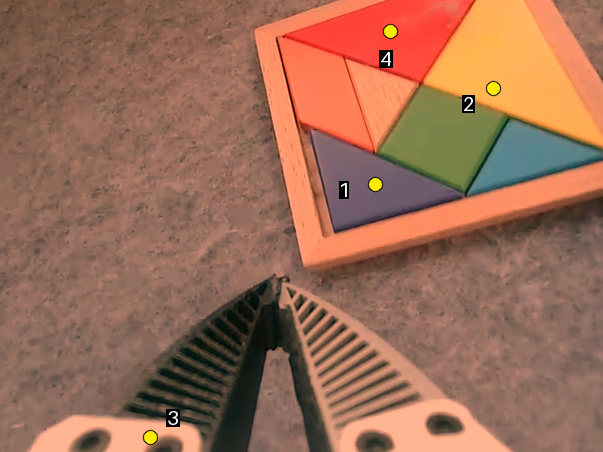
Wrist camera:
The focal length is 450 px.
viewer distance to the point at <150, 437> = 0.07 metres
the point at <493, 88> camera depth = 0.17 metres
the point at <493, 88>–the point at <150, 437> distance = 0.16 metres
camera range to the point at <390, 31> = 0.19 metres
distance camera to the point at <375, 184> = 0.17 metres
